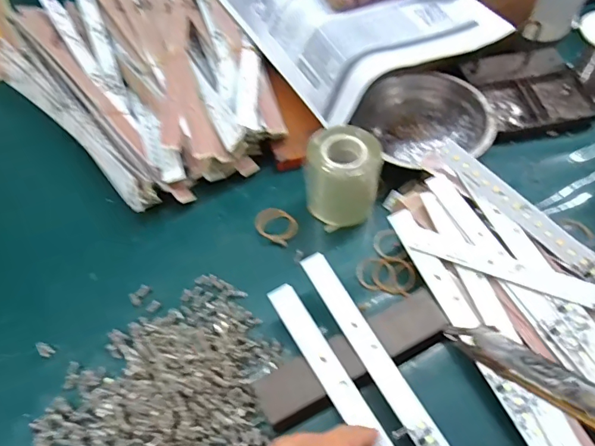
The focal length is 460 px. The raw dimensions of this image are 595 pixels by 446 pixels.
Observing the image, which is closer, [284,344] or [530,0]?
[284,344]

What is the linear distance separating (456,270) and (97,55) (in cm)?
42.0

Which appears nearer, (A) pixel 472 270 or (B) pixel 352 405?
(B) pixel 352 405

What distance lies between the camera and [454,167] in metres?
0.376

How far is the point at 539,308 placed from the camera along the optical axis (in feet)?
1.078

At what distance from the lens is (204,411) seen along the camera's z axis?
1.008ft

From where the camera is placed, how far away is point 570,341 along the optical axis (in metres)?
0.317

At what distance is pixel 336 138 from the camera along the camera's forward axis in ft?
1.231

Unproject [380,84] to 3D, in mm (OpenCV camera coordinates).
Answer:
(82, -137, 455)

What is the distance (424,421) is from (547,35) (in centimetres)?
47.1

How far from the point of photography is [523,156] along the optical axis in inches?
17.44

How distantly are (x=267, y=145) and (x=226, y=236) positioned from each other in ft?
0.336

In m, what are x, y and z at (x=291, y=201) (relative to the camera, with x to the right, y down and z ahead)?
(-0.005, -0.019, 0.422)

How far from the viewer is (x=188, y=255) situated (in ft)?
1.298

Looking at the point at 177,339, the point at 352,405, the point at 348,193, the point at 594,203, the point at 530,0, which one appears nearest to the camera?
the point at 352,405

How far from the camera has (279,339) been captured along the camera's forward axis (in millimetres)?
343

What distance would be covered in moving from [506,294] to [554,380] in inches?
5.52

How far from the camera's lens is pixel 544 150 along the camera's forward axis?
0.447 meters

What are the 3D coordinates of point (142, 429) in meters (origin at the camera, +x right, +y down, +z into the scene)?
(-0.100, 0.134, 0.298)

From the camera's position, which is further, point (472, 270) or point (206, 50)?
point (206, 50)

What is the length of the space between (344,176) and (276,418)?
0.181 metres

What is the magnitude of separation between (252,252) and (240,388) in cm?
11.6

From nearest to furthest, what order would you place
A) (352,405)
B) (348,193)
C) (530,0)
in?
(352,405) → (348,193) → (530,0)
